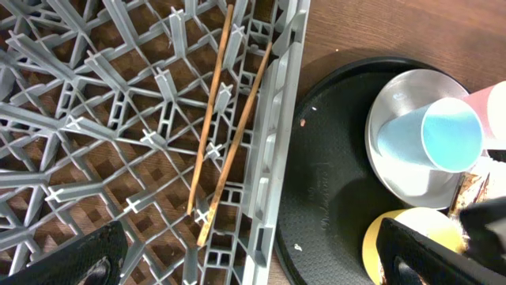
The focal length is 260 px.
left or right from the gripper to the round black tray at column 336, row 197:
right
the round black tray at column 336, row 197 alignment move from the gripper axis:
right by 10.5 centimeters and down by 13.2 centimeters
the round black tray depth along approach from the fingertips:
19.0 centimeters
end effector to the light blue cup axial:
21.9 centimeters
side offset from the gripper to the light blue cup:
right by 22.3 centimeters
